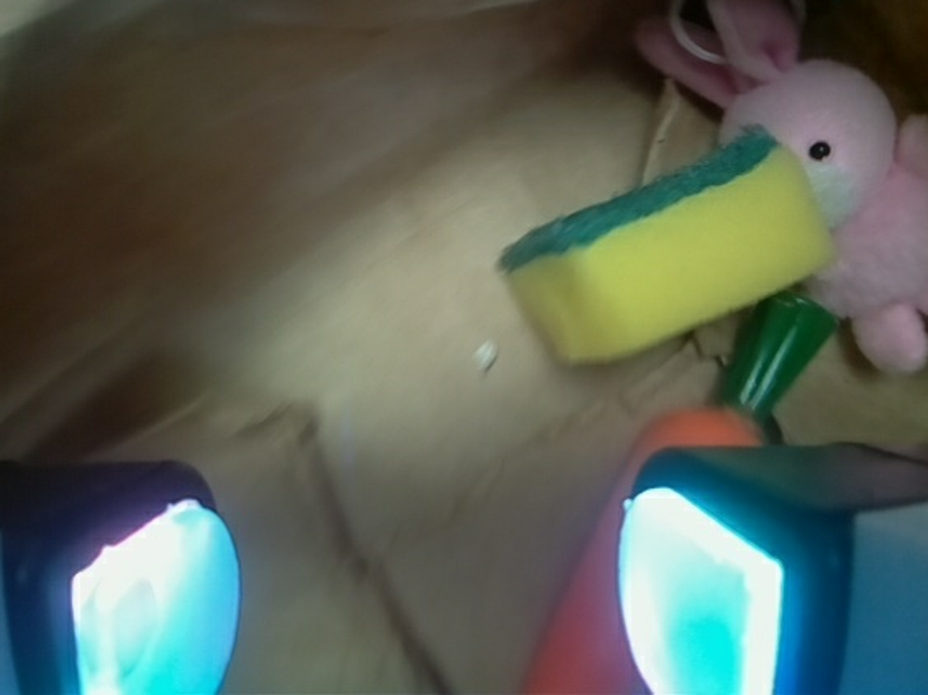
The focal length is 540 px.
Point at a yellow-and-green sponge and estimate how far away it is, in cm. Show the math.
Location: (673, 251)
Endpoints: (638, 189), (699, 323)
Apparent size = √((699 − 638)² + (323 − 189)²) = 147 px
Physical size ≈ 2.9 cm
Distance from the camera = focal length × physical size ÷ apparent size = 540 × 2.9 ÷ 147 = 10.7 cm
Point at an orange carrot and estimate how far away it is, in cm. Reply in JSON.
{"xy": [586, 618], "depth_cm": 12.9}
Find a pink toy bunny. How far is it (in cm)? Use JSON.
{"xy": [864, 192], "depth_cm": 11.1}
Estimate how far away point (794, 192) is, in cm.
10.1
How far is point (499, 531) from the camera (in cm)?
13.3
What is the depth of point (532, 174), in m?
0.14
